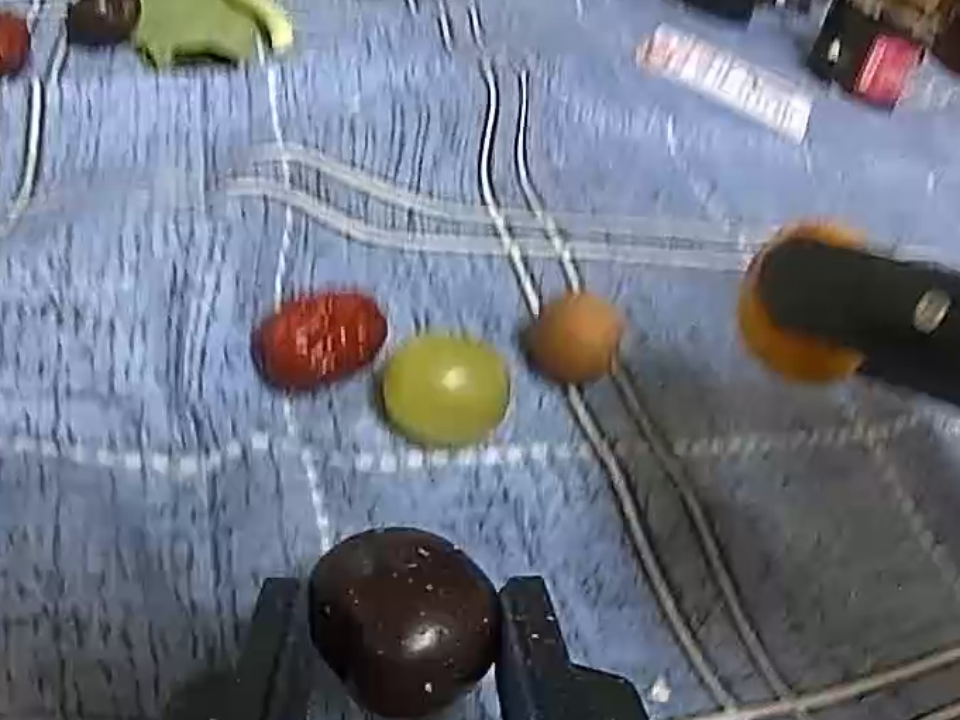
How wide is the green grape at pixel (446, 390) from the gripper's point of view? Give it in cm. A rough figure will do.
3
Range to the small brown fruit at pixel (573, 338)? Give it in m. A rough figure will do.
0.19
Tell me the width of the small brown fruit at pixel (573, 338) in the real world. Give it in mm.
24
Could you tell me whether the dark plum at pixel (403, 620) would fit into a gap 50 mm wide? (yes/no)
yes
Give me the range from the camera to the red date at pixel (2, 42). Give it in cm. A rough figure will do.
24
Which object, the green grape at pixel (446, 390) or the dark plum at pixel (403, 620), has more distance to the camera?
green grape
